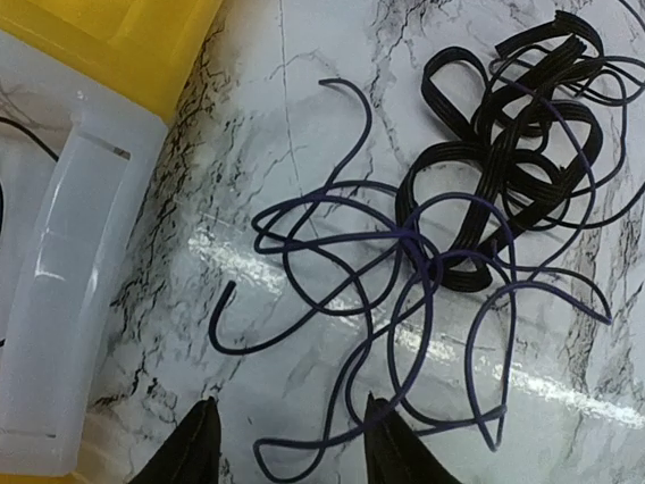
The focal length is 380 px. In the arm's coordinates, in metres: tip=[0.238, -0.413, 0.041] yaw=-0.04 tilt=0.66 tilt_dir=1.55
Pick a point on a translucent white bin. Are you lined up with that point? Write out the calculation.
Translucent white bin: at (2, 410)
Spot straight below the gripper: (294, 395)
Gap right in the image ≈ -0.083 m
Gap up in the image ≈ -0.003 m
Image right, in the arm's axes = (cos(yaw), sin(yaw)) = (cos(-0.04), sin(-0.04)) = (0.999, -0.040)
Image up, in the arm's axes = (-sin(yaw), cos(yaw)) = (0.040, 0.999)
Move = gap right × image right + gap up × image up = -0.083 × (0.999, -0.040) + (-0.003) × (0.040, 0.999) = (-0.083, 0.000) m
Goal = tip + move = (0.238, -0.413) + (-0.083, 0.000) = (0.155, -0.413) m
Length of the move = √((-0.083)² + 0.000²) = 0.083 m
Lined up (within 0.02 m)? 0.083 ≥ 0.02, so no
